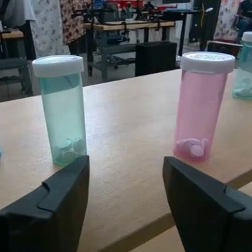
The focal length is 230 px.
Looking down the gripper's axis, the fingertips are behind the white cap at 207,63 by 3 cm.
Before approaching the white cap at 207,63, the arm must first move 4 cm to the right and 5 cm up.
